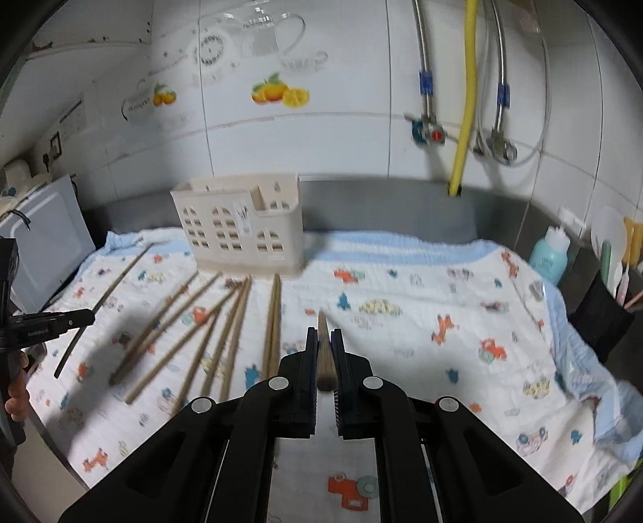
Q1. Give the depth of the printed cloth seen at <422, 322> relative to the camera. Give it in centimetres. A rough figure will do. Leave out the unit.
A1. 28

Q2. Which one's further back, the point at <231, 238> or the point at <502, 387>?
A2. point at <231, 238>

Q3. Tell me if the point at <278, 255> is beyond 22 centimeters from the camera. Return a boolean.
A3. True

